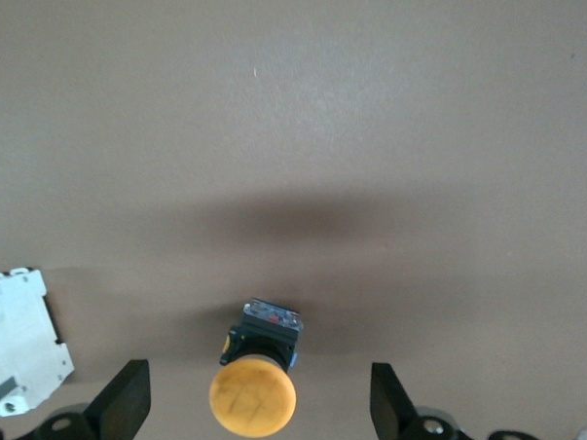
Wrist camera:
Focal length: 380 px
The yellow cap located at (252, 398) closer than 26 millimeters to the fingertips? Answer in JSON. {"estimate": true}
